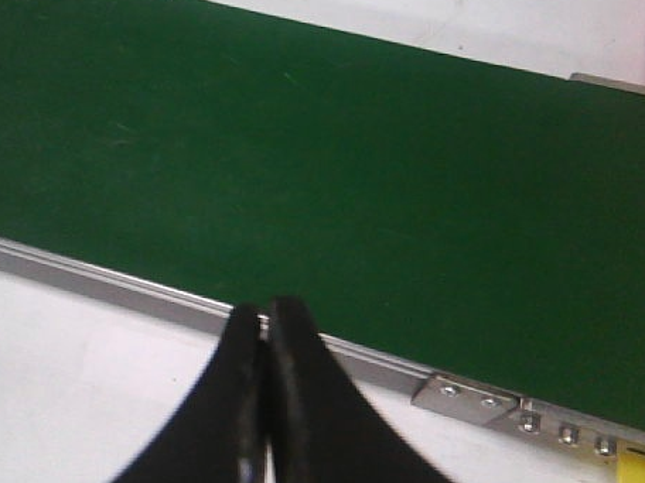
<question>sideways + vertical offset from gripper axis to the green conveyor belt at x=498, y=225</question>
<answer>Move the gripper 9.7cm to the right and 5.3cm down.</answer>
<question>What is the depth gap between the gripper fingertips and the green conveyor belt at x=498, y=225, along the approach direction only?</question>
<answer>Roughly 16.2cm.</answer>
